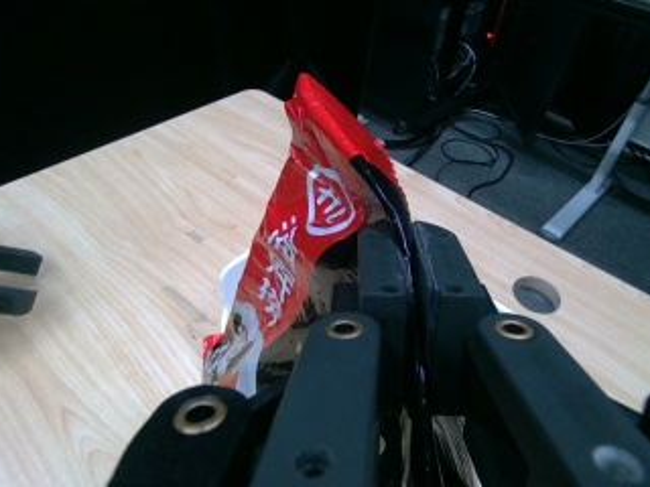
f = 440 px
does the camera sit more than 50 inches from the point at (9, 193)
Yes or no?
No.
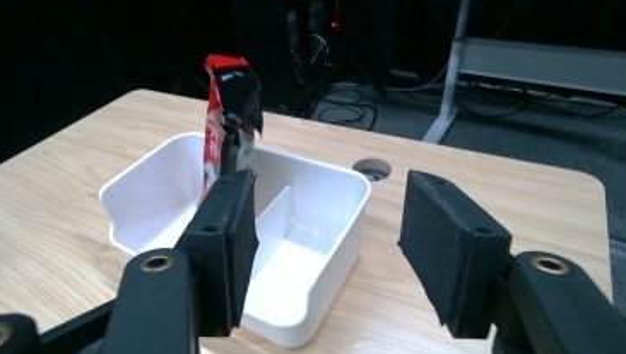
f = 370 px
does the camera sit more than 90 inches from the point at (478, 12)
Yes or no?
No.
